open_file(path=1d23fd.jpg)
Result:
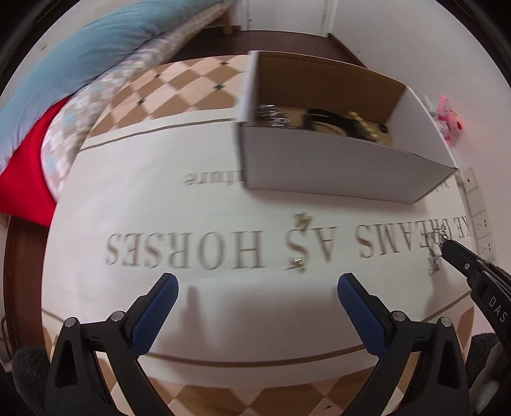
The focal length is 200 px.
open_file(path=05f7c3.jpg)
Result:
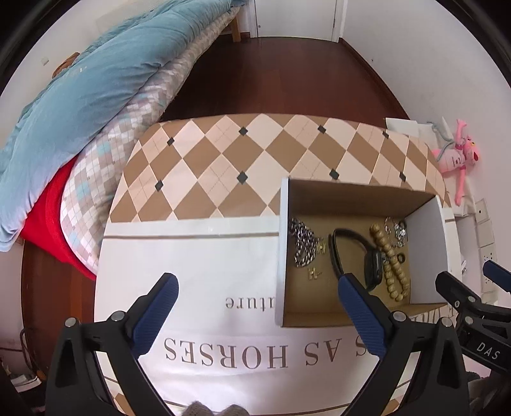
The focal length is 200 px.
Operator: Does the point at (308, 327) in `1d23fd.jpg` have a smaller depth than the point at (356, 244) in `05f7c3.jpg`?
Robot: yes
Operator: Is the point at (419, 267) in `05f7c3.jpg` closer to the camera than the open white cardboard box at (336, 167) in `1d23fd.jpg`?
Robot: no
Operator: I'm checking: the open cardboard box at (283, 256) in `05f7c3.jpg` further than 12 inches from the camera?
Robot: no
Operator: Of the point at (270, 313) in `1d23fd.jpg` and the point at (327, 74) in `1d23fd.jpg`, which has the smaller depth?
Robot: the point at (270, 313) in `1d23fd.jpg`
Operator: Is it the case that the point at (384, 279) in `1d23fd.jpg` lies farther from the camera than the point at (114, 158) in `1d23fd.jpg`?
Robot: no
